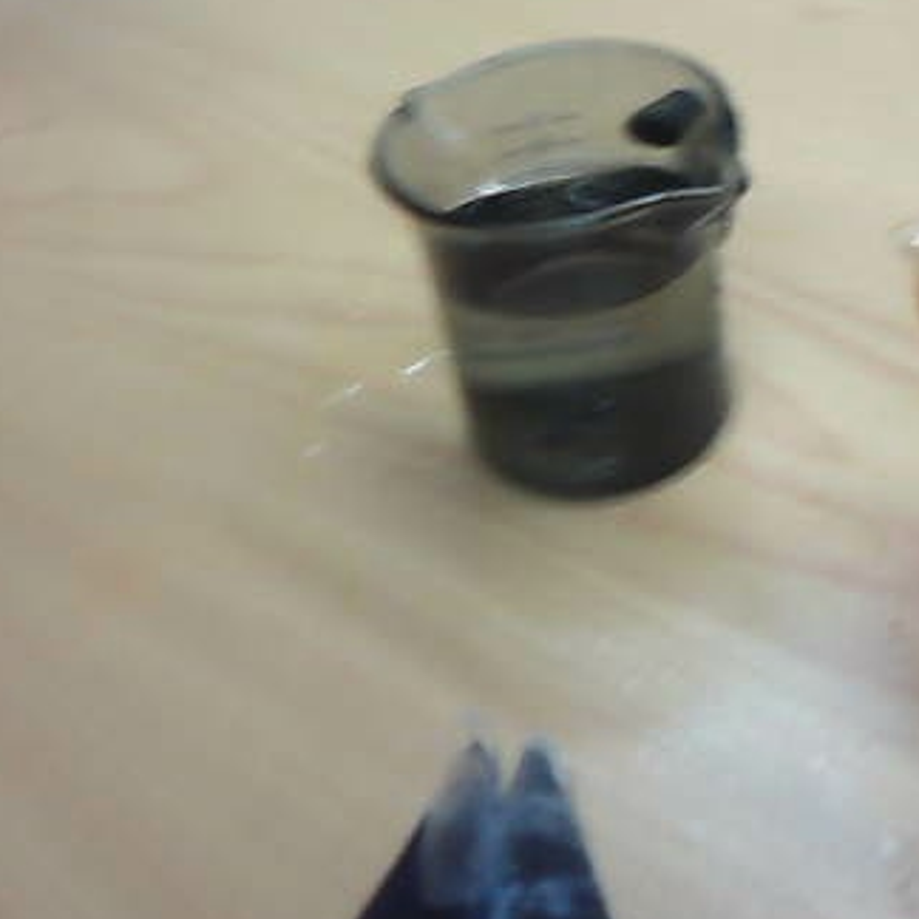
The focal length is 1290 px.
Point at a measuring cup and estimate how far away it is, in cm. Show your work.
Pixel: (568, 177)
Opposite edges: (519, 50), (675, 470)
Apparent size = sqrt((675 - 519)^2 + (470 - 50)^2) = 448 px
Actual size ≈ 8.2 cm
Depth = focal length * actual size / apparent size = 1290 * 8.2 / 448 = 23.6 cm
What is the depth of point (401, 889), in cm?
15.5
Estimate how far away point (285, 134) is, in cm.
34.5
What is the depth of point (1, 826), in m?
0.188
